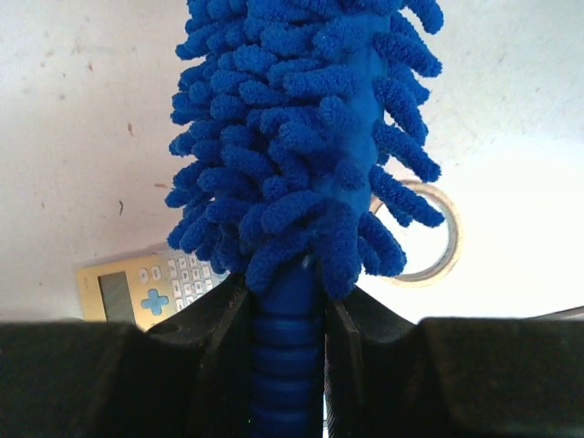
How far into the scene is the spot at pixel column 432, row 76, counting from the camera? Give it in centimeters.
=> Looks like 11.2 centimeters.
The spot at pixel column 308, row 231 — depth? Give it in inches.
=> Somewhere near 4.1 inches.
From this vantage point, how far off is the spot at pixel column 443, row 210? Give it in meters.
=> About 0.322 meters.
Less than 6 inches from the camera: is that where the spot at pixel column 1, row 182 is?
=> no
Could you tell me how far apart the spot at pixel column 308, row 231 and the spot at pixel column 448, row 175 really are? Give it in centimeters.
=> Approximately 26.4 centimeters.
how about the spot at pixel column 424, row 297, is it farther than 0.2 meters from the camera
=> yes
